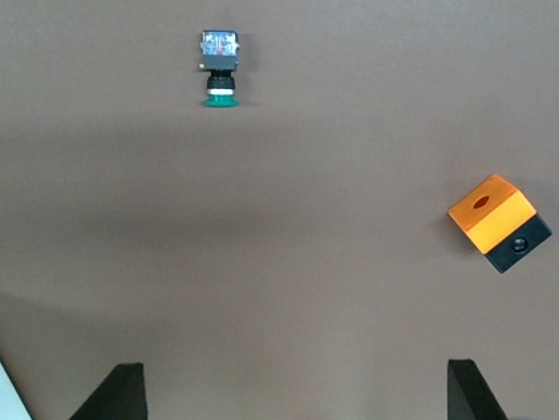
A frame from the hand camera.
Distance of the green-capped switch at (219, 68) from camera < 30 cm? No.
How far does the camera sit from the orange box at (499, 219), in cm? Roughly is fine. 52 cm.
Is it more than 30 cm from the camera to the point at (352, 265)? Yes.
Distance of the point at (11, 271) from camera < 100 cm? Yes.
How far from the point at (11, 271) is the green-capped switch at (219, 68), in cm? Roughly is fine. 36 cm.
